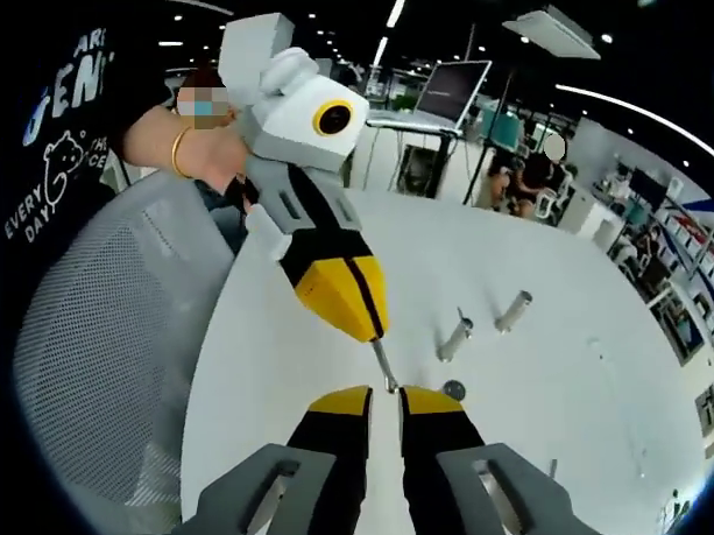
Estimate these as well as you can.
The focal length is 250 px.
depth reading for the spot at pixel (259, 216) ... 120 mm
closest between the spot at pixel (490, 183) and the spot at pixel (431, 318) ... The spot at pixel (431, 318)
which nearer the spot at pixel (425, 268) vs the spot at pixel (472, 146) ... The spot at pixel (425, 268)
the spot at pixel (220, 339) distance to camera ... 232 mm
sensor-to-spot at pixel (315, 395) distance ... 203 mm
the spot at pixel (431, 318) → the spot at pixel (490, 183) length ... 2125 mm
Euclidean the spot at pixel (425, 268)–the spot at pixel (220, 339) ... 296 mm
